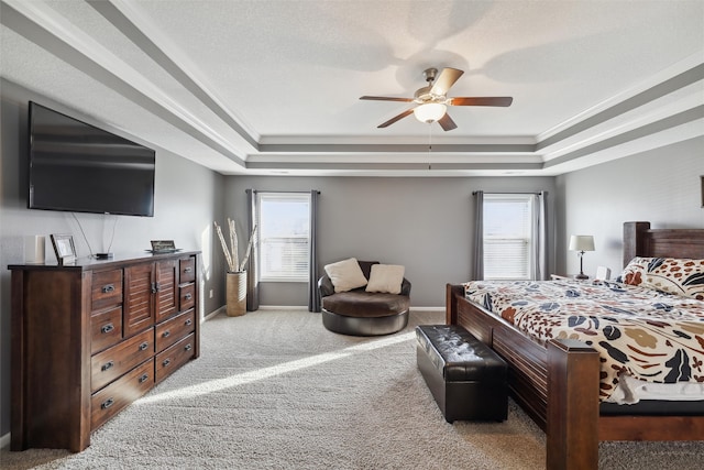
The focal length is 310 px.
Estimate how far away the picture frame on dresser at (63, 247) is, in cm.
208.4
